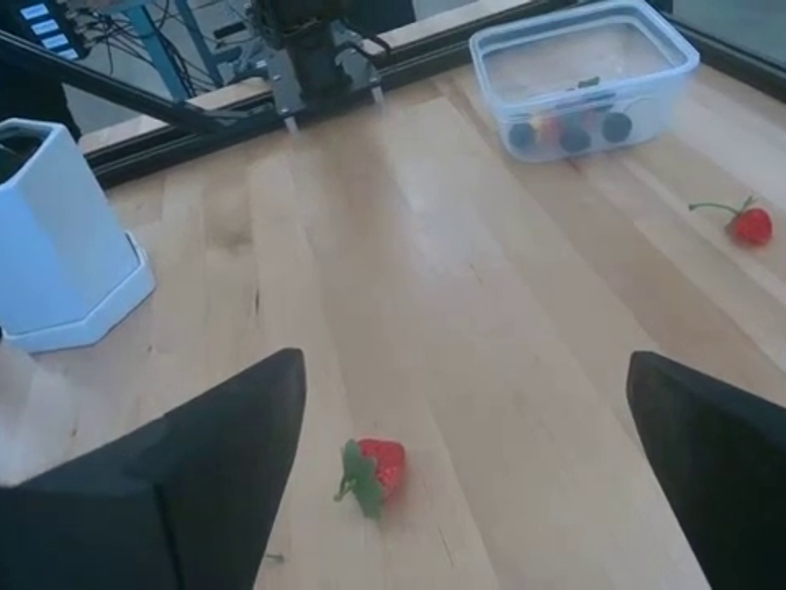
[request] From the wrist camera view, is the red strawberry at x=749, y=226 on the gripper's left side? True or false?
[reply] False
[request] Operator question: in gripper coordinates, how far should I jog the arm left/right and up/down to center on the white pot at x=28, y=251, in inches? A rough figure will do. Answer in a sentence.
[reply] It's 11 inches left and 2 inches down.
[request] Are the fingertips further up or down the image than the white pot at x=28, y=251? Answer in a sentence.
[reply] The fingertips are further down in the image.
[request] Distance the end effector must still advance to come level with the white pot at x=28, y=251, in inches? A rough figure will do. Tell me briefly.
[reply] Around 10 inches forward.
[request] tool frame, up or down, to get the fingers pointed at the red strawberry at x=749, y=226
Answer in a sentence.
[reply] It's down.
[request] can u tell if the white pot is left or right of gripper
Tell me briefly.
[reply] Left, that's it.
